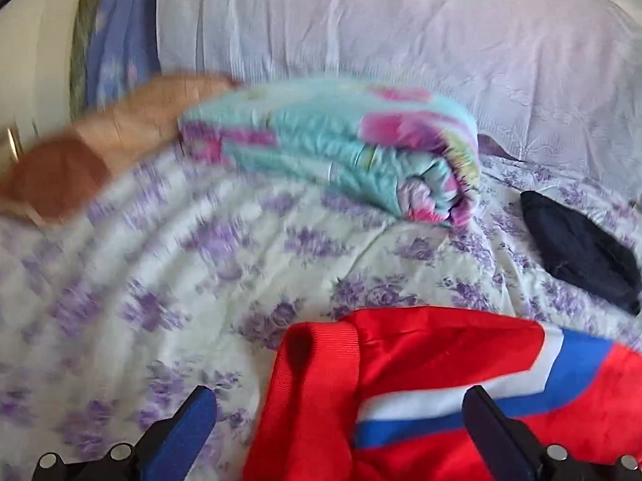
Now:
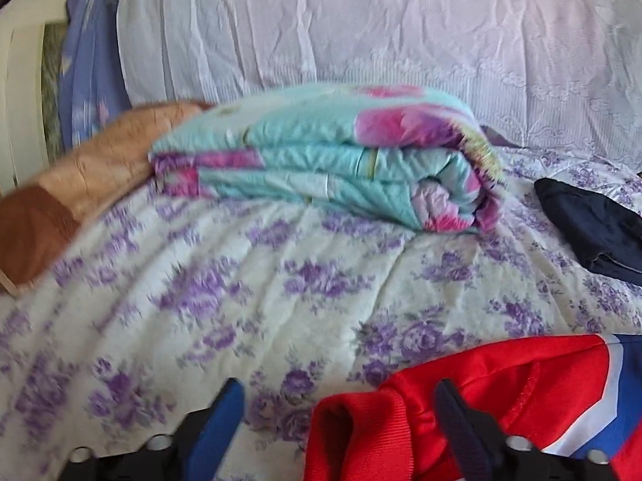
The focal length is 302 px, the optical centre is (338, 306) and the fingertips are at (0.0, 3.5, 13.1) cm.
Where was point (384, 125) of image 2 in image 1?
[384, 127]
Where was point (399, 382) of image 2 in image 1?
[354, 317]
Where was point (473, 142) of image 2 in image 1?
[456, 152]
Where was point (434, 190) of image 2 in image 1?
[417, 186]
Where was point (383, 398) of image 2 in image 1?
[341, 328]
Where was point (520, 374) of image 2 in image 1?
[454, 334]
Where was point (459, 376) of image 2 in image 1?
[403, 324]
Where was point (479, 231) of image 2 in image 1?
[452, 226]
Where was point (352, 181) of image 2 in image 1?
[351, 170]
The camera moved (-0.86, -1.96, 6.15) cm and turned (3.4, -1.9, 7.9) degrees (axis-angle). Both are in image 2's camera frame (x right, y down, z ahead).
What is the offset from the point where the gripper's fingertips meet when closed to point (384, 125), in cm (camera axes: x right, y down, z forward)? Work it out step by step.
Same point in image 1: (384, 127)
Lens distortion: too large to triangulate
Estimated depth ≈ 24.4 cm
Right of the camera ≈ 4.3 cm
Down from the camera ≈ -17.1 cm
From the fingertips = (right, down, depth) − fingertips = (4.3, -17.1, 24.4) − (0.0, 3.5, 13.1) = (4.3, -20.6, 11.3) cm
Would the fingertips close on that exact spot? no
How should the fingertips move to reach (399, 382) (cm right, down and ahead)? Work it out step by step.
Same point in image 1: (354, 317)
Lens distortion: small
Without the rotation = (354, 317) rotated by (-3.4, 1.9, -7.9) degrees = (367, 332)
Parallax in y = 332 − 382 = -50 px
Pixels from centre = 332 − 306 = 26 px
Depth = (focal length × move down − pixels from centre × move ahead) / parallax = (302 × (-1.96) − 26 × 6.15) / (-50) = (-591.92 − 159.9) / (-50) = -751.82 / (-50) = 15.0 cm
Right of the camera = (x − centre x) × depth / focal length = (399 − 338) × 15.0 / 302 = 3.0 cm
Down from the camera = (y − centre y) × depth / focal length = (382 − 306) × 15.0 / 302 = 3.8 cm
From the fingertips = (right, down, depth) − fingertips = (3.0, 3.8, 15.0) − (0.0, 3.5, 13.1) = (3.0, 0.3, 1.9) cm
Would the fingertips close on that exact spot? no
